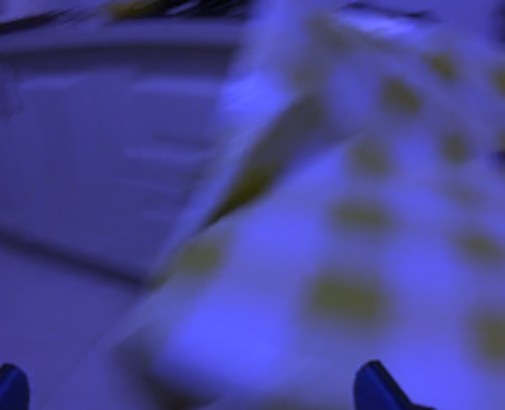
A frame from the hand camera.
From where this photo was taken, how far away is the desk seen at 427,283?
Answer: 27 cm.
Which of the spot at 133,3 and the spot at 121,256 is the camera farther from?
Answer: The spot at 121,256.
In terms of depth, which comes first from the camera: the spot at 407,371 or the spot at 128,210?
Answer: The spot at 407,371.
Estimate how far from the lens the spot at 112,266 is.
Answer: 121 cm.
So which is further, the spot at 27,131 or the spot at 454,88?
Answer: The spot at 27,131.
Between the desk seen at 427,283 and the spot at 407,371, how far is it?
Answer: 9 cm.
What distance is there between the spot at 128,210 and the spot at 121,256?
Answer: 18 cm.
